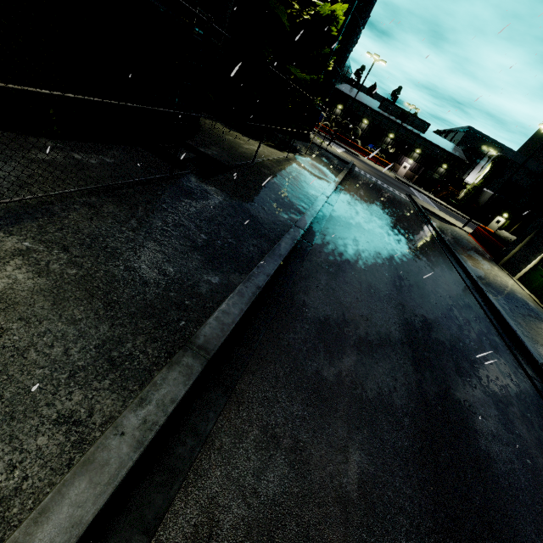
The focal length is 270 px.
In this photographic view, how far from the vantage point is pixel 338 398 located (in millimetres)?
3752

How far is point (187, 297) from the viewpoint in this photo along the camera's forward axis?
4207 mm

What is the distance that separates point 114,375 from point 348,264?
6.22m

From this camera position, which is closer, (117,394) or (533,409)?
(117,394)

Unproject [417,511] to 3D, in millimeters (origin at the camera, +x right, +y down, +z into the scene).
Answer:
(1611, 2654, 3006)

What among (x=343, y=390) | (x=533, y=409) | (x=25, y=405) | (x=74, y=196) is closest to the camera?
(x=25, y=405)

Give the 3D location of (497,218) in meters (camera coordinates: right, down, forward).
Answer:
(39.38, -9.23, 47.28)

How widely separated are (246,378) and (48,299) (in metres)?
2.38

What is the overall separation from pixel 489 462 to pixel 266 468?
3.73m

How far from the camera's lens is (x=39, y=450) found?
220cm

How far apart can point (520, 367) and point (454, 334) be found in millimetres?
2182

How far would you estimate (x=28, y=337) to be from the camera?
8.69ft

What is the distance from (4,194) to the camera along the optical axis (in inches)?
148

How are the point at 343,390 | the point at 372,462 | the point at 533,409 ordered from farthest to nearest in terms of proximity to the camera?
the point at 533,409 → the point at 343,390 → the point at 372,462

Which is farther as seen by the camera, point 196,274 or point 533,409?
point 533,409

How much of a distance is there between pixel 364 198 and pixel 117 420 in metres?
17.3

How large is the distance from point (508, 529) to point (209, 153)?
10.8 m

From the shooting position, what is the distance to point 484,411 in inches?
198

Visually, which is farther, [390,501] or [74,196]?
[74,196]

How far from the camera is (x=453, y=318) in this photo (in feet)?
26.1

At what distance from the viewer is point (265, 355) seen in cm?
377

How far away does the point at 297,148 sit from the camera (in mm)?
20453

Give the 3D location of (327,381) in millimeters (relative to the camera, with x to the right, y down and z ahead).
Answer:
(811, 1580, 3904)
